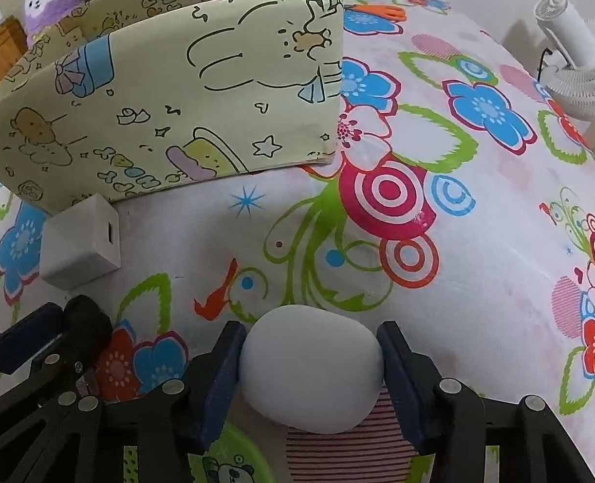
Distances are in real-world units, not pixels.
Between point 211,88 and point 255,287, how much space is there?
0.287 ft

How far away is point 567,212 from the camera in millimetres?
141

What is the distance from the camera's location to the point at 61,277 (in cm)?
12.6

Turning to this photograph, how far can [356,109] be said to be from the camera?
7.15 inches

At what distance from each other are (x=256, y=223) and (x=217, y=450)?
107 mm

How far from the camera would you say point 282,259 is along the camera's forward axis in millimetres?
139

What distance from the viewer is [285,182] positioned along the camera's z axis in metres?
0.16

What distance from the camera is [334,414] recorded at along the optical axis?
0.09m

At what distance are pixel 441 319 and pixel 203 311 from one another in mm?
109

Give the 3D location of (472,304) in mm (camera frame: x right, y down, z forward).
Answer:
(83, 30, 123)

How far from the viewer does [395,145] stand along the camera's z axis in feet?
0.55

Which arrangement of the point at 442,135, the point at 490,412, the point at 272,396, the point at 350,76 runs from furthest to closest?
the point at 350,76
the point at 442,135
the point at 272,396
the point at 490,412

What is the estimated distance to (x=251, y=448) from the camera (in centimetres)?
9.7

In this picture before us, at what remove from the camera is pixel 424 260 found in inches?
5.29

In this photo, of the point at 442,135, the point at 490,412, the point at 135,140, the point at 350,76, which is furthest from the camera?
the point at 350,76

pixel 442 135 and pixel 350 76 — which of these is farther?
pixel 350 76

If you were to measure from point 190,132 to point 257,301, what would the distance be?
0.08m

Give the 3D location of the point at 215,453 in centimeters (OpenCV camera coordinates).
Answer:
(-3.4, 8.5, 9.6)

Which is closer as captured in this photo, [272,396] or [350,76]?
[272,396]

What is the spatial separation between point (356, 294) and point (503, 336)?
0.257 feet

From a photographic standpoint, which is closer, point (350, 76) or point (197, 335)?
point (197, 335)

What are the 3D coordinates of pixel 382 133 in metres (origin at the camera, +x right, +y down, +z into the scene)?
(0.052, -0.067, 0.171)

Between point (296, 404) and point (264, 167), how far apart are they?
114mm
